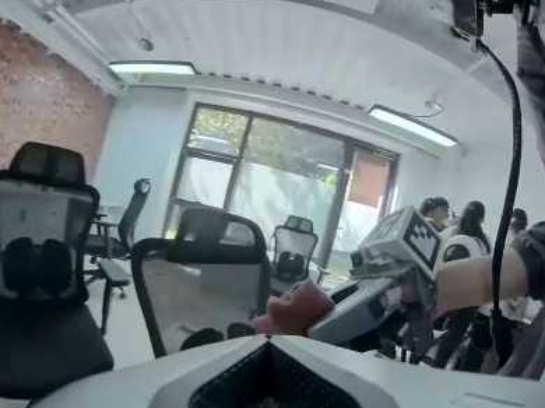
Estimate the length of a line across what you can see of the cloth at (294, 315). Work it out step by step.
True size ≈ 4.2 cm
Opposite edges: (276, 296), (306, 329)
Apparent size = √((306 - 276)² + (329 - 296)²) = 45 px
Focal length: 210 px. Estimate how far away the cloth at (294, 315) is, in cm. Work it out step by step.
Distance from the camera = focal length × true size / apparent size = 210 × 4.2 / 45 = 19.6 cm
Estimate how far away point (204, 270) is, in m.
0.64
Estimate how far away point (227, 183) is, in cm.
329.0
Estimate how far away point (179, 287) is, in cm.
57.3
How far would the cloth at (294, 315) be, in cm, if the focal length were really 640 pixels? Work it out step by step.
Distance from the camera = focal length × true size / apparent size = 640 × 4.2 / 45 = 59.7 cm
